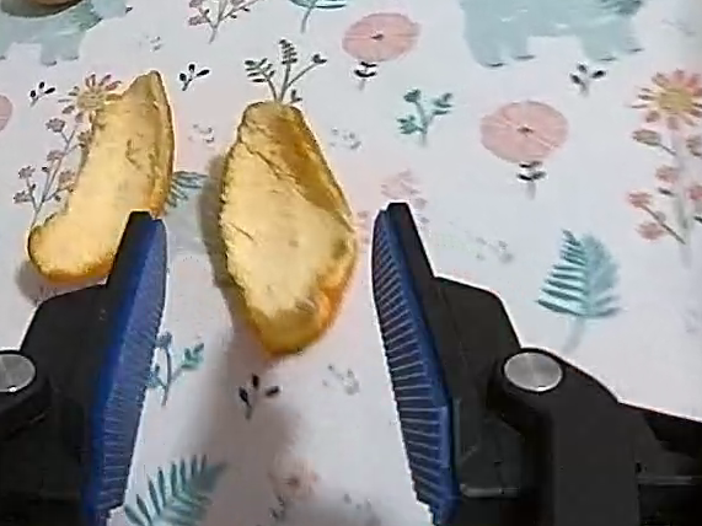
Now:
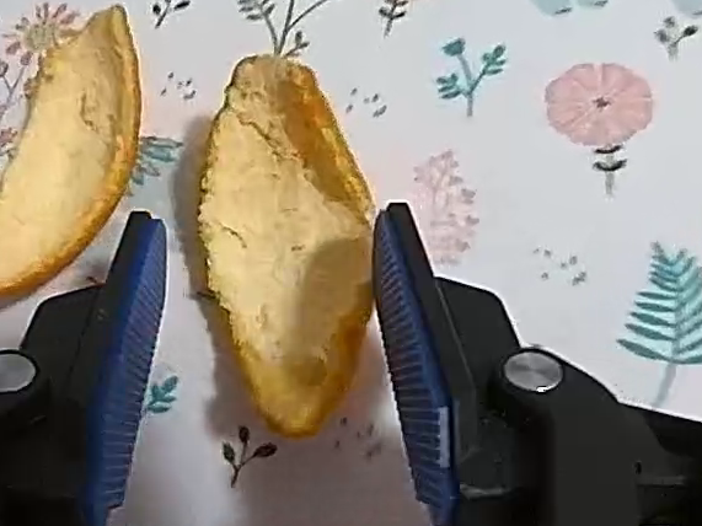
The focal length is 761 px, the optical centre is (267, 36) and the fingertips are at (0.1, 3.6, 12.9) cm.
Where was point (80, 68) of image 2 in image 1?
[125, 119]
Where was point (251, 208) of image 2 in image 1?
[258, 214]
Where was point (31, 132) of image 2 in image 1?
[87, 170]
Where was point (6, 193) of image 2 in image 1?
[69, 215]
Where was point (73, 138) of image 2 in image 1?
[120, 173]
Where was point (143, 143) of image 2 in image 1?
[175, 175]
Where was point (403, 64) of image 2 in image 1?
[373, 110]
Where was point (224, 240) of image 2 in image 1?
[239, 238]
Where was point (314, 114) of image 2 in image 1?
[302, 142]
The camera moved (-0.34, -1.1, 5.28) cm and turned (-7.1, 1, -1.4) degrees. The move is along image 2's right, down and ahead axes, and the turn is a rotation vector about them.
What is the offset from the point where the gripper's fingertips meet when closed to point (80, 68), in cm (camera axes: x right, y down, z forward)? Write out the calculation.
Same point in image 1: (125, 119)
Lens distortion: small
Without the rotation = (125, 119) rotated by (7.1, -1, 1.4) degrees = (111, 21)
Disparity in y = 21 - 68 = -47 px
Pixels from centre = 21 - 36 = -15 px
Depth = (focal length × move down - pixels from centre × move ahead) / disparity = (761 × (-1.1) - (-15) × 5.28) / (-47) = (-837.1 - (-79.2)) / (-47) = -757.9 / (-47) = 16.1 cm
Right of the camera = (x - centre x) × depth / focal length = (80 - 267) × 16.1 / 761 = -4.0 cm
Down from the camera = (y - centre y) × depth / focal length = (68 - 36) × 16.1 / 761 = 0.7 cm
Offset = (right, down, depth) - fingertips = (-4.0, 0.7, 16.1) - (0.1, 3.6, 12.9) = (-4.1, -2.9, 3.2) cm
Is that point where the fingertips would close? no
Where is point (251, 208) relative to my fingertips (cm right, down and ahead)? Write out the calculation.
Same point in image 1: (258, 214)
Lens distortion: small
Without the rotation = (258, 214) rotated by (7.1, -1, 1.4) degrees = (242, 116)
Disparity in y = 116 - 208 = -92 px
Pixels from centre = 116 - 36 = 80 px
Depth = (focal length × move down - pixels from centre × move ahead) / disparity = (761 × (-1.1) - 80 × 5.28) / (-92) = (-837.1 - 422.4) / (-92) = -1259.5 / (-92) = 13.7 cm
Right of the camera = (x - centre x) × depth / focal length = (251 - 267) × 13.7 / 761 = -0.3 cm
Down from the camera = (y - centre y) × depth / focal length = (208 - 36) × 13.7 / 761 = 3.1 cm
Offset = (right, down, depth) - fingertips = (-0.3, 3.1, 13.7) - (0.1, 3.6, 12.9) = (-0.4, -0.5, 0.8) cm
Is that point where the fingertips would close? maybe
